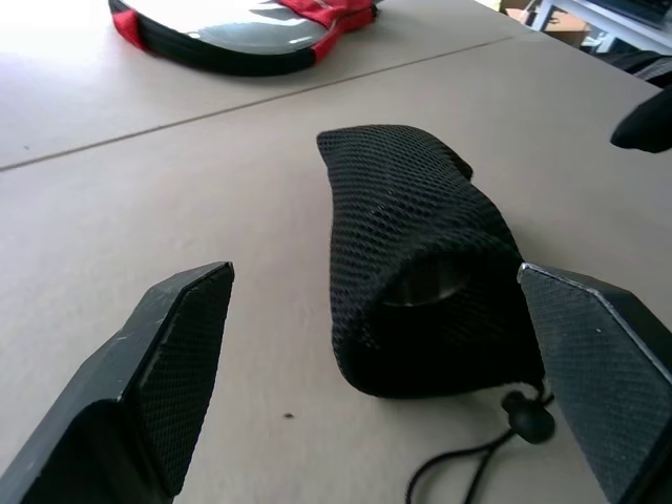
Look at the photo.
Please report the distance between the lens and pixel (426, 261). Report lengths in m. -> 0.140
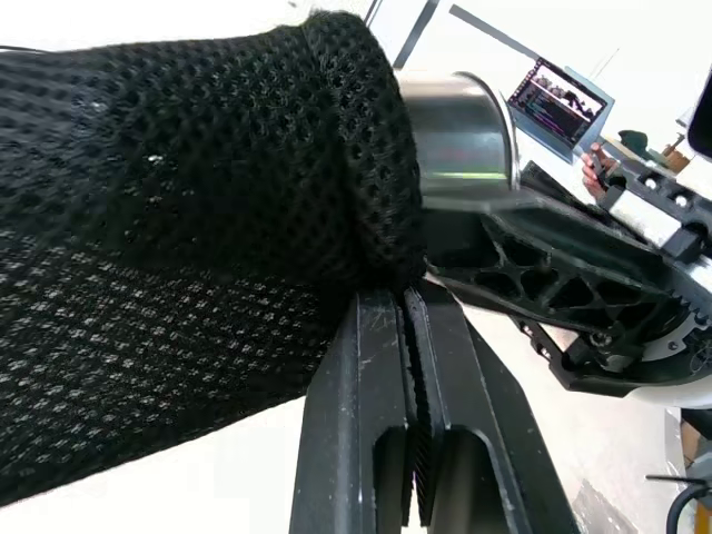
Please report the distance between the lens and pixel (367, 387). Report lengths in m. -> 0.061
